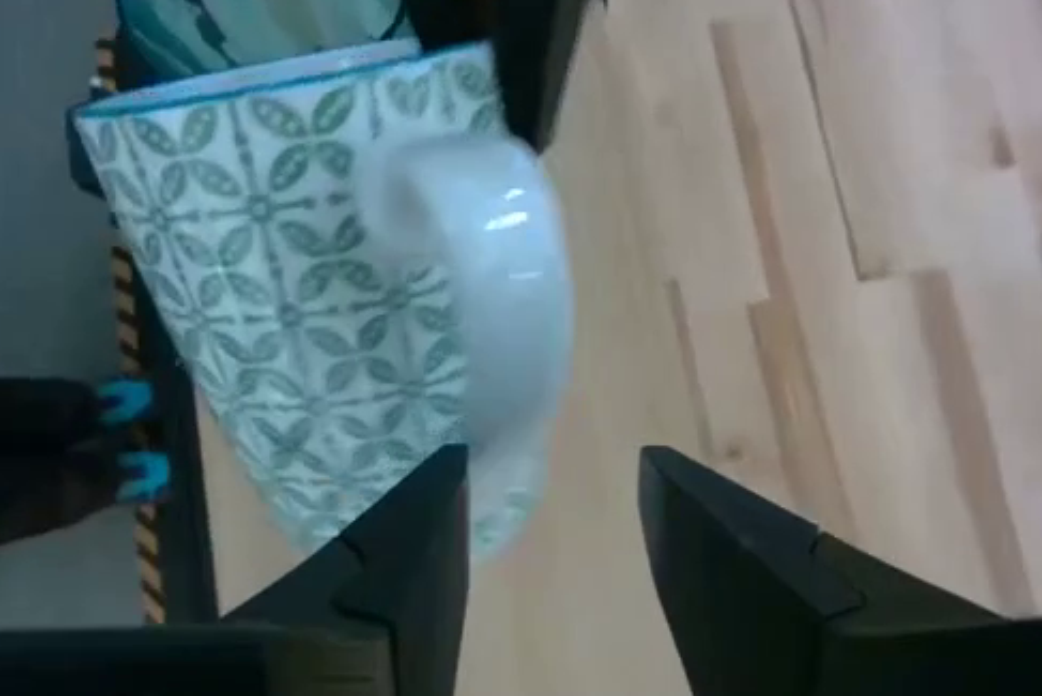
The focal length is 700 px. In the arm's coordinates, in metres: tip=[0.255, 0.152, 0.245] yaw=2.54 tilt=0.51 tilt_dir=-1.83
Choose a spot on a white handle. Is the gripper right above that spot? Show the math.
White handle: at (454, 193)
Spot straight below the gripper: (620, 452)
Offset right in the picture ≈ -0.015 m
Offset up in the picture ≈ 0.041 m
Picture right, in the arm's axes = (cos(yaw), sin(yaw)) = (cos(2.54), sin(2.54)) = (-0.824, 0.566)
Picture up, in the arm's axes = (-sin(yaw), cos(yaw)) = (-0.566, -0.824)
Move = offset right * picture right + offset up * picture up = -0.015 * (-0.824, 0.566) + 0.041 * (-0.566, -0.824) = (-0.011, -0.042) m
Target = tip + move = (0.255, 0.152) + (-0.011, -0.042) = (0.244, 0.110) m
Distance to move = sqrt((-0.011)^2 + (-0.042)^2) = 0.043 m
Lined up (within 0.02 m)? 0.043 >= 0.02, so no
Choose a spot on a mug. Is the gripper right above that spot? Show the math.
Mug: at (330, 198)
Spot straight below the gripper: (620, 452)
Offset right in the picture ≈ -0.038 m
Offset up in the picture ≈ 0.045 m
Picture right, in the arm's axes = (cos(yaw), sin(yaw)) = (cos(2.54), sin(2.54)) = (-0.824, 0.566)
Picture up, in the arm's axes = (-sin(yaw), cos(yaw)) = (-0.566, -0.824)
Move = offset right * picture right + offset up * picture up = -0.038 * (-0.824, 0.566) + 0.045 * (-0.566, -0.824) = (0.006, -0.059) m
Target = tip + move = (0.255, 0.152) + (0.006, -0.059) = (0.261, 0.093) m
Distance to move = sqrt(0.006^2 + (-0.059)^2) = 0.059 m
Lined up (within 0.02 m)? 0.059 >= 0.02, so no
